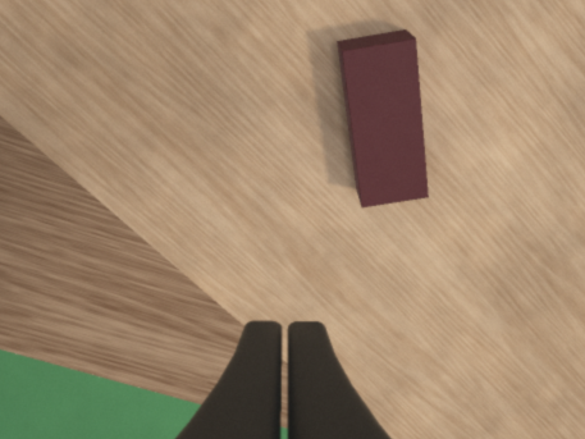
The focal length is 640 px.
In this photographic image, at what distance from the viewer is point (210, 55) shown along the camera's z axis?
338 millimetres

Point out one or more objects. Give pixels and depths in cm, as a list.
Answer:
- block (384, 117): 32.8 cm

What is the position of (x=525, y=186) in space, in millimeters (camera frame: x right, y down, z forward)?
(137, -20, 377)

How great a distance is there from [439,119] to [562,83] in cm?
6.9

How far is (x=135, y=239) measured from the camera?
386 millimetres

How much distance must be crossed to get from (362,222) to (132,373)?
18.6 centimetres

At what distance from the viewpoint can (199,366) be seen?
429mm

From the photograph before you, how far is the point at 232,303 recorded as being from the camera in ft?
1.336

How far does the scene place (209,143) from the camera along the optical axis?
36.0 cm

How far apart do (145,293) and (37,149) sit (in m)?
0.110

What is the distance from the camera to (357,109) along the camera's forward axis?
0.326 meters

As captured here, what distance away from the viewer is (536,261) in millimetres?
400

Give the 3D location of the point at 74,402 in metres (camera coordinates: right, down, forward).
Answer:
(-0.504, 0.424, 1.488)

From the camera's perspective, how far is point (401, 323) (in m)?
0.417
